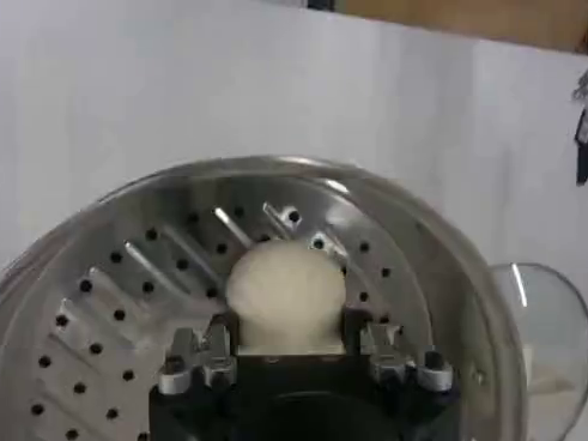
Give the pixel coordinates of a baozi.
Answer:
(285, 291)

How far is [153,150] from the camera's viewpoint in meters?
0.356

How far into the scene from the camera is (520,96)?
0.489m

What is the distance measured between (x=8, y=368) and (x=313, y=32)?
378 mm

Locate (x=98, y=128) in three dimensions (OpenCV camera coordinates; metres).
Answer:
(-0.175, -0.082, 0.339)

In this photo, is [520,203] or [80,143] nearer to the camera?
[80,143]

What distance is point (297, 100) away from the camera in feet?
1.309

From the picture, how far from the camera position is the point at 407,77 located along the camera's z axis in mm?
438

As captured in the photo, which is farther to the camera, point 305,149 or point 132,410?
point 305,149

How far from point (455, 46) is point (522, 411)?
38.8 cm

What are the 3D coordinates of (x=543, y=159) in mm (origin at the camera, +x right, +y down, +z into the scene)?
(313, -76, 506)

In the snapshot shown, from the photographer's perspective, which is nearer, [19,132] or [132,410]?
[132,410]

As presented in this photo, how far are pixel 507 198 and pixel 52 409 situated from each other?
0.507 meters

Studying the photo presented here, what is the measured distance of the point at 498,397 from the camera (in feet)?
0.760

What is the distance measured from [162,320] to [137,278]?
0.096ft

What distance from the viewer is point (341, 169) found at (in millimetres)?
175

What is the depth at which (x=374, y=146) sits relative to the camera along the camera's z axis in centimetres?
43.1

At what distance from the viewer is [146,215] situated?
0.215 meters
